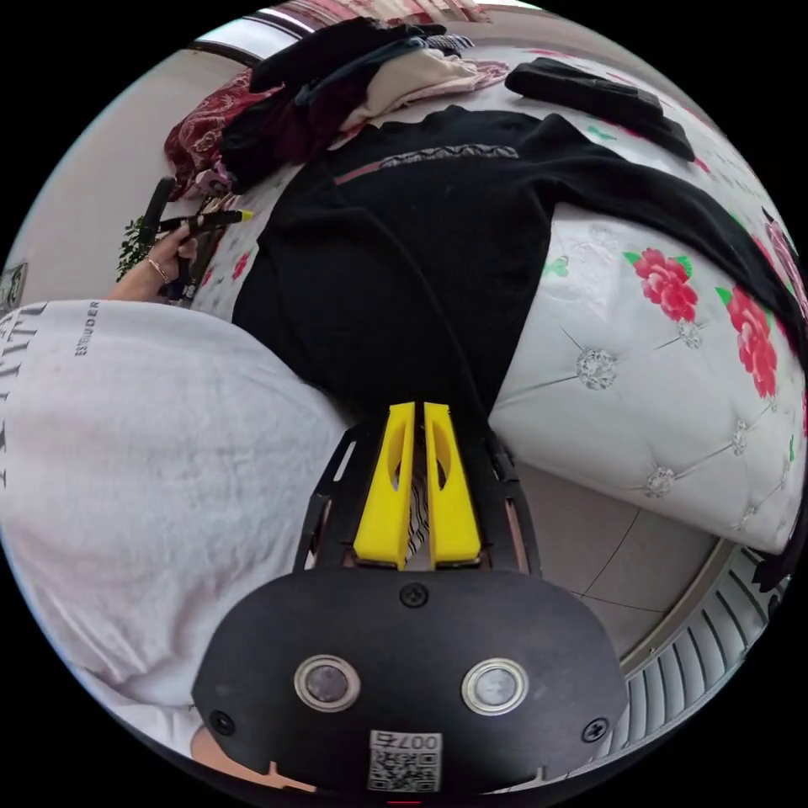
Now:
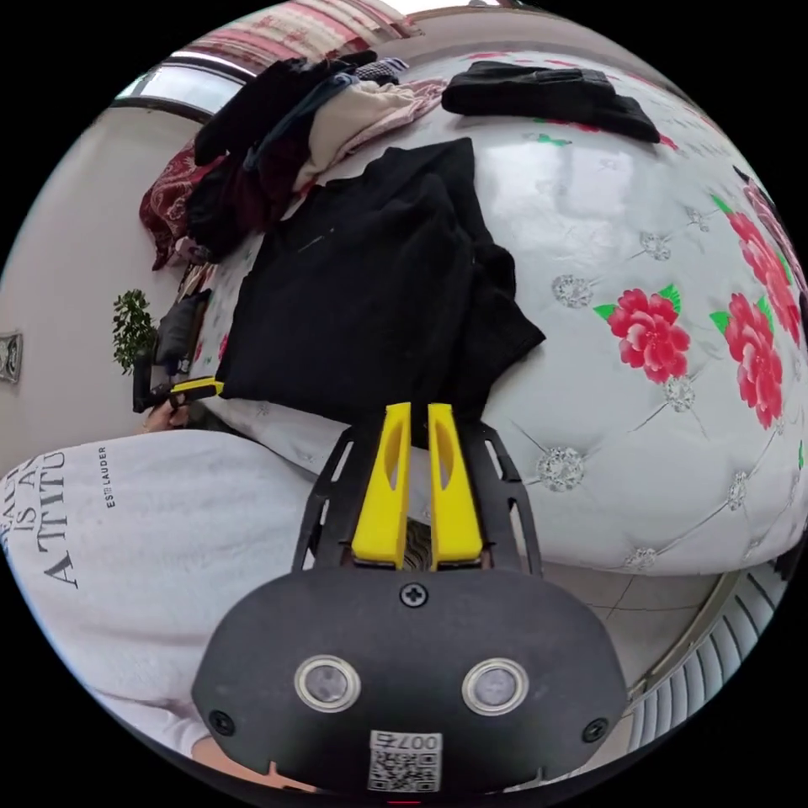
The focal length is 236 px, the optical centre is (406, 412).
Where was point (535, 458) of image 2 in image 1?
[574, 354]
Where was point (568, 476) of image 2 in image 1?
[602, 376]
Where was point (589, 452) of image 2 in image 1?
[620, 358]
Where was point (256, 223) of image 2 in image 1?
[295, 154]
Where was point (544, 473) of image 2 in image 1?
[581, 369]
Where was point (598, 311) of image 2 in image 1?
[626, 256]
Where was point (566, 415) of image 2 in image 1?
[599, 324]
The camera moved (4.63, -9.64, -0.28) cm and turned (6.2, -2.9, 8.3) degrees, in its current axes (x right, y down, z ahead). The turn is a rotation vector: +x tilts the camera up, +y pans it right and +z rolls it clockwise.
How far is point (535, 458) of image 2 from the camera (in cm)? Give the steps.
Match in image 1: (574, 354)
Lens distortion: too large to triangulate
Estimated depth ~ 18.7 cm
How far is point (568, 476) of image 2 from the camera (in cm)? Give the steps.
Match in image 1: (602, 376)
Lens distortion: too large to triangulate
Estimated depth ~ 17.1 cm
